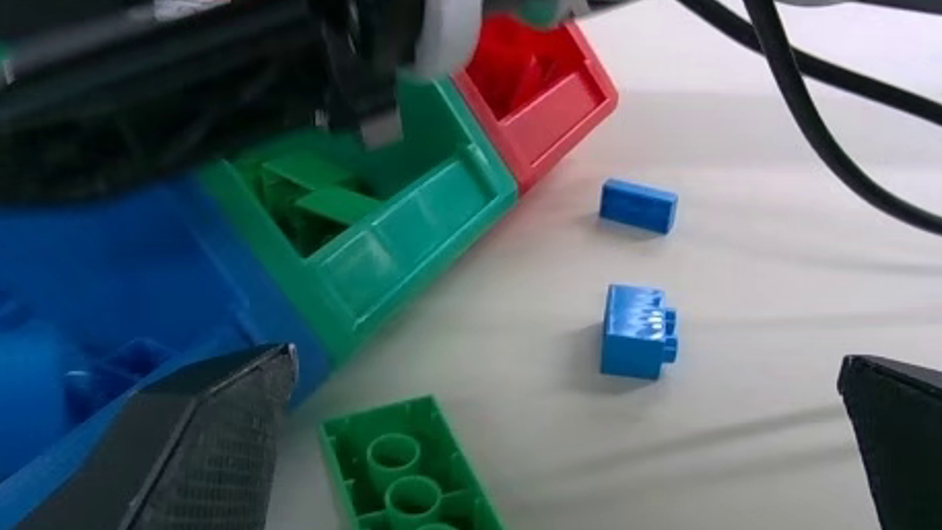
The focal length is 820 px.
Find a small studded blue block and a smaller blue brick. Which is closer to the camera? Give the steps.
Small studded blue block: pixel (640, 339), depth: about 24.7 cm
Smaller blue brick: pixel (648, 209), depth: about 32.9 cm
Depths: 24.7 < 32.9
Closer: small studded blue block
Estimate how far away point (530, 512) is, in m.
0.209
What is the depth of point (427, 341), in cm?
26.7
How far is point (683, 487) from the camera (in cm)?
21.9
